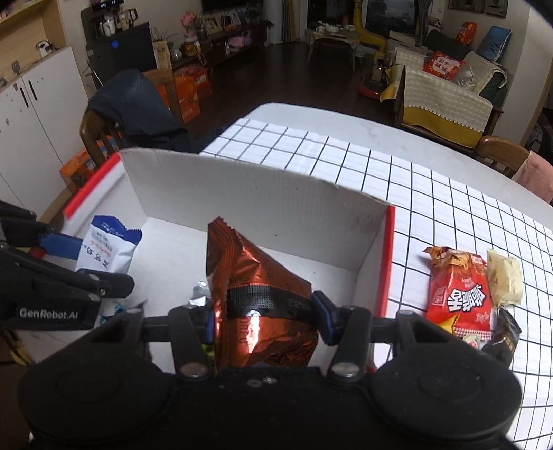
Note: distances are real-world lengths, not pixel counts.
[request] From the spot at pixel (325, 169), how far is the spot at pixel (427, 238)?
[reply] ~7.1 inches
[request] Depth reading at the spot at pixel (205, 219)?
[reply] ~11.2 inches
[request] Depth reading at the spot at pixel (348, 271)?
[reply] ~10.6 inches
